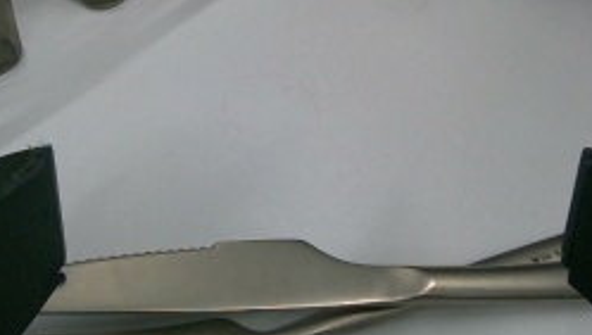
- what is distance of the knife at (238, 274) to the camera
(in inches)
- 5.6 inches
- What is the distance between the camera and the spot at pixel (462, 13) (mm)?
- 280 millimetres
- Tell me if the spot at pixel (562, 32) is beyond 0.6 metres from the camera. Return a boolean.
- false
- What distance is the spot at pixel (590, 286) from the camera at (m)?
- 0.088 metres
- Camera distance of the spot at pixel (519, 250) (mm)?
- 184 millimetres
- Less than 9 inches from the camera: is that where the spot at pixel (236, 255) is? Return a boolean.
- true
